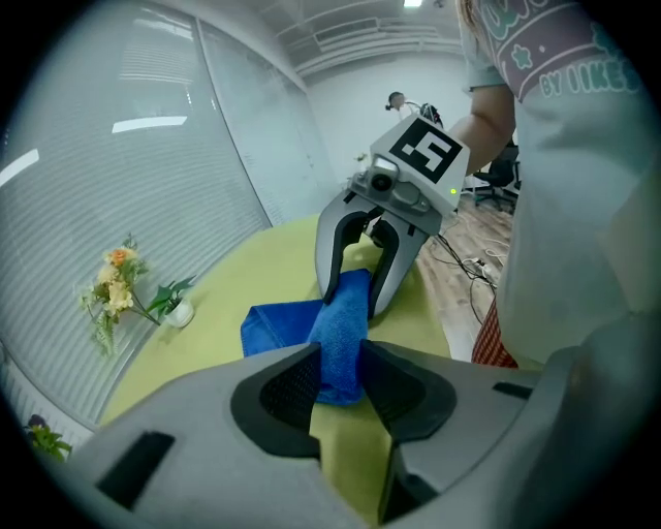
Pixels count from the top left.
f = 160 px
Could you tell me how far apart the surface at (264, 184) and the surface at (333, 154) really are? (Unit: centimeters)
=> 204.0 centimeters
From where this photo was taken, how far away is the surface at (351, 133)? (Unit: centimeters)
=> 207.5 centimeters
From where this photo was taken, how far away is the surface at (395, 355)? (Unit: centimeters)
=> 7.4 centimeters
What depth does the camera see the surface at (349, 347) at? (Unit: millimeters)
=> 101 millimeters
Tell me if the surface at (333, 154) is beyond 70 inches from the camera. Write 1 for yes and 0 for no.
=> 1
